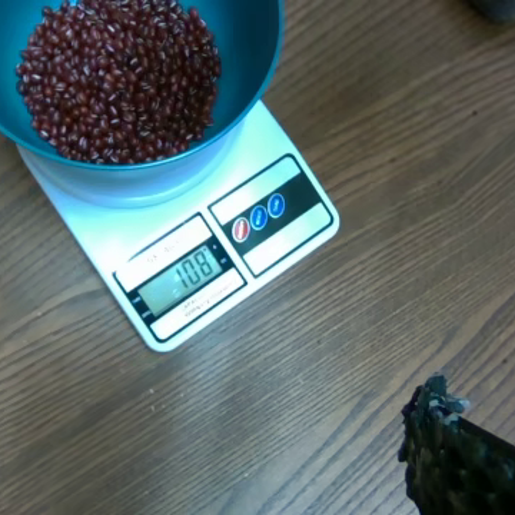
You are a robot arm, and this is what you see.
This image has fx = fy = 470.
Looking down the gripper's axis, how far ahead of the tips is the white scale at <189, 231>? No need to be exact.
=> The white scale at <189, 231> is 8 in ahead.
